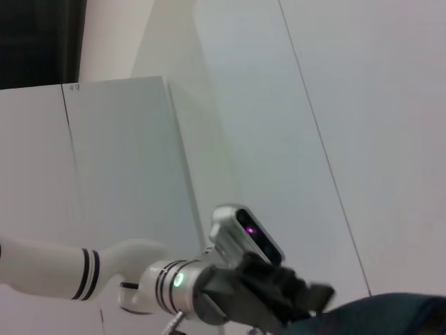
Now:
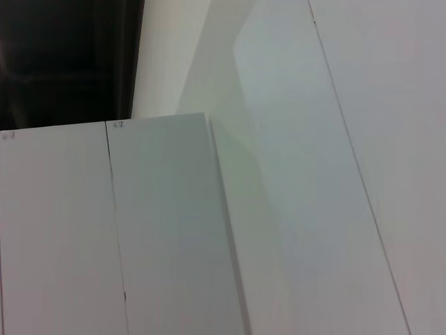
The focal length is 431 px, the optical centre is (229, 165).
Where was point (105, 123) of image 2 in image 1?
[61, 87]
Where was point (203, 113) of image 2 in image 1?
[160, 77]
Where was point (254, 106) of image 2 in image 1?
[214, 67]
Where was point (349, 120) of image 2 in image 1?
[304, 75]
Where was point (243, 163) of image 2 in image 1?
[204, 122]
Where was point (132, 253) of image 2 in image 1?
[96, 211]
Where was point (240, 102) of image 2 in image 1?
[200, 63]
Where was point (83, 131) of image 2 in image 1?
[39, 93]
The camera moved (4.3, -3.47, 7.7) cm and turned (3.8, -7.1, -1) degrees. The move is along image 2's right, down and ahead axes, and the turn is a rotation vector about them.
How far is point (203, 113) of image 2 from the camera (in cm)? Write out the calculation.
Same point in image 1: (160, 77)
Lens distortion: small
Without the rotation = (160, 77) rotated by (-3.8, 7.1, 1) degrees = (216, 107)
Shift in x = 216 - 203 = 13 px
Pixels from centre = 216 - 229 = -13 px
Depth = (focal length * move right - pixels from centre * move ahead) / shift = (431 * 4.3 - (-13) * 7.7) / 13 = (1853.3 - (-100.1)) / 13 = 1953.4 / 13 = 150.3 cm
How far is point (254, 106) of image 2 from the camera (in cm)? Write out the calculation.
Same point in image 1: (214, 67)
Lens distortion: small
Without the rotation = (214, 67) rotated by (-3.8, 7.1, 1) degrees = (269, 97)
Shift in x = 269 - 254 = 15 px
Pixels from centre = 269 - 229 = 40 px
Depth = (focal length * move right - pixels from centre * move ahead) / shift = (431 * 4.3 - 40 * 7.7) / 15 = (1853.3 - 308) / 15 = 1545.3 / 15 = 103.0 cm
